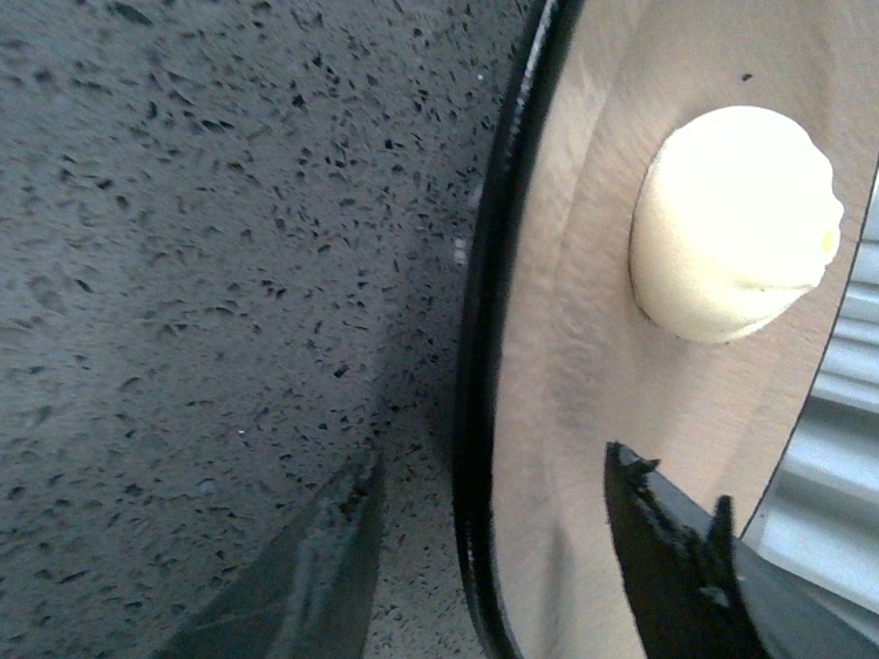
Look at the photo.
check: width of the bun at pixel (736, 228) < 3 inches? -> Yes.
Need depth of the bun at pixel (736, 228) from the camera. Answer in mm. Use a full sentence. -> In this image, the depth of the bun at pixel (736, 228) is roughly 116 millimetres.
